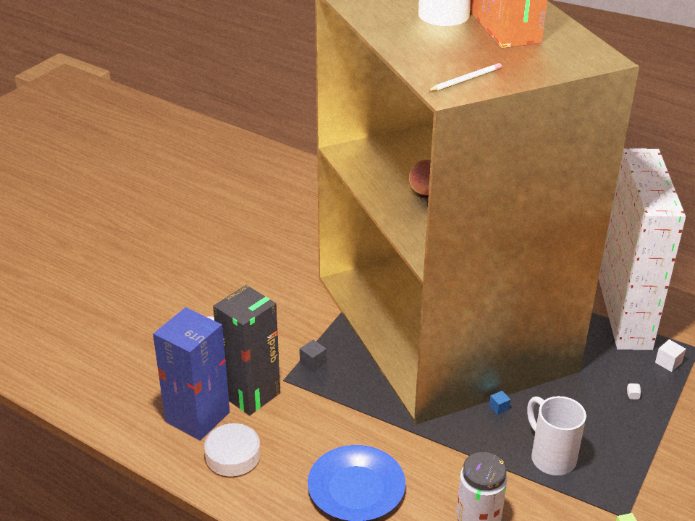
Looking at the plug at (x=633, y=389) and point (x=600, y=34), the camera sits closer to the plug at (x=633, y=389).
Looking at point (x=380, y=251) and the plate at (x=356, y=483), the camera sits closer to the plate at (x=356, y=483).
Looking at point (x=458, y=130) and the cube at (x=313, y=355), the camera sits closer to point (x=458, y=130).
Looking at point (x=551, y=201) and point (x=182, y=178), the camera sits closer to point (x=551, y=201).
